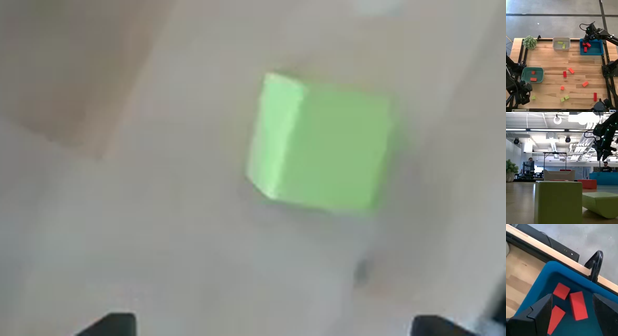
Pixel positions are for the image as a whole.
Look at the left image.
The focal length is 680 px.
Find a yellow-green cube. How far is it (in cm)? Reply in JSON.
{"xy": [322, 146], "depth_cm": 17.1}
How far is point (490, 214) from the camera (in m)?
0.223
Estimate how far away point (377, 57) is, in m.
0.199
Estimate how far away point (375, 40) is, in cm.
19.8
